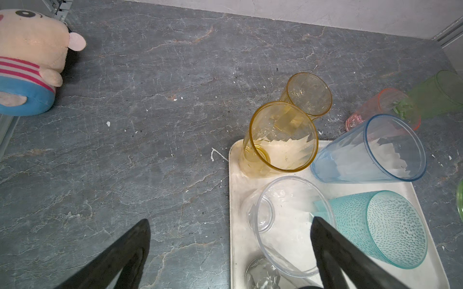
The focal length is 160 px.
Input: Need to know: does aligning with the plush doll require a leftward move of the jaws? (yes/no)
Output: yes
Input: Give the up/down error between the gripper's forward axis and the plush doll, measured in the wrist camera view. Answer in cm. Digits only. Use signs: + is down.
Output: -9
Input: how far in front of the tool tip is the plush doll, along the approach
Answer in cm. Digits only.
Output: 24
